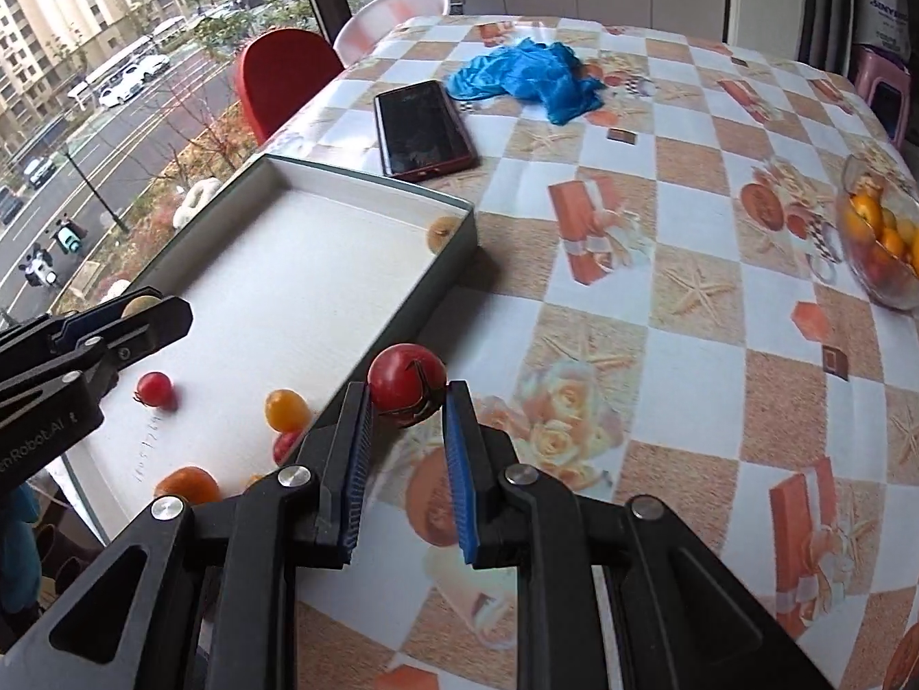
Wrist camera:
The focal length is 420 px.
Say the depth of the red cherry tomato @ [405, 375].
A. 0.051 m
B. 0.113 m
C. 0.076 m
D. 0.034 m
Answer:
B.
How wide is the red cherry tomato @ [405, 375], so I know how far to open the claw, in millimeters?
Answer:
22 mm.
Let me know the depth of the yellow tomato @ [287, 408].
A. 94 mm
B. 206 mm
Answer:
B.
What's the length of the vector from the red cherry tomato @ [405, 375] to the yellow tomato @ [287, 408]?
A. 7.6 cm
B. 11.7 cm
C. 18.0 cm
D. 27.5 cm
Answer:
B.
